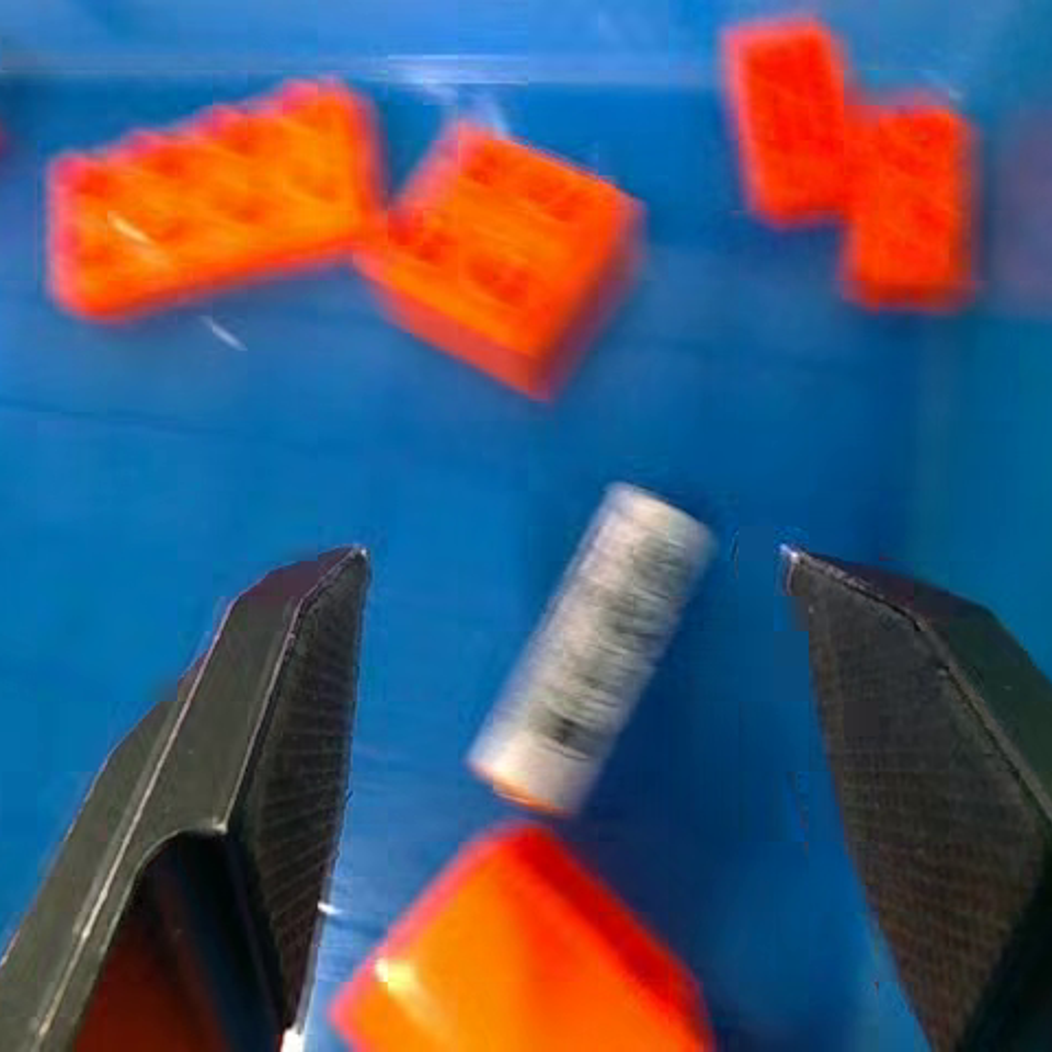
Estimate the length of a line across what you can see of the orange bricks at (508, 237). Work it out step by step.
Physical size ≈ 3.9 cm
Opposite edges: (444, 348), (554, 159)
Apparent size = √((554 − 444)² + (348 − 159)²) = 219 px
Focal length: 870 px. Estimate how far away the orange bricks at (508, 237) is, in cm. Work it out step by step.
Distance = focal length × physical size / apparent size = 870 × 3.9 / 219 = 15.5 cm
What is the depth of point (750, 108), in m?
0.160
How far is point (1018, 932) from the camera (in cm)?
6.1
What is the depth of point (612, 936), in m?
0.116
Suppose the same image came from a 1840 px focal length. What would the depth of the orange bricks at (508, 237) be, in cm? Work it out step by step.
Distance = focal length × physical size / apparent size = 1840 × 3.9 / 219 = 32.8 cm
